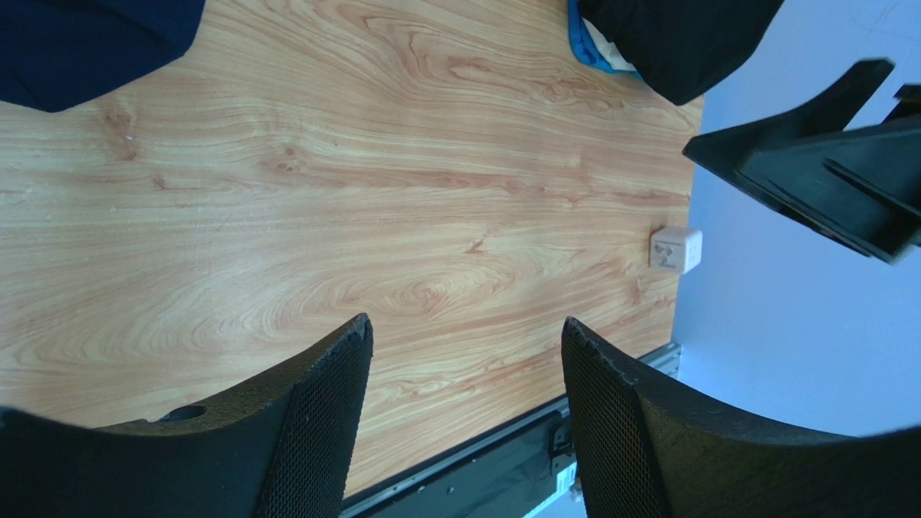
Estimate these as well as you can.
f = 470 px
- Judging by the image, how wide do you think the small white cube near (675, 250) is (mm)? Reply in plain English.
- I'd estimate 76 millimetres.
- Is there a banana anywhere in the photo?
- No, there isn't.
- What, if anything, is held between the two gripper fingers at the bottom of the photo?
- Nothing
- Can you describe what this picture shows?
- Two dark, textured gripper fingers are over a light wood-grain surface with dark fabric-like items at its top, a small white cube near its right edge, and another black gripper-like object at the upper right.
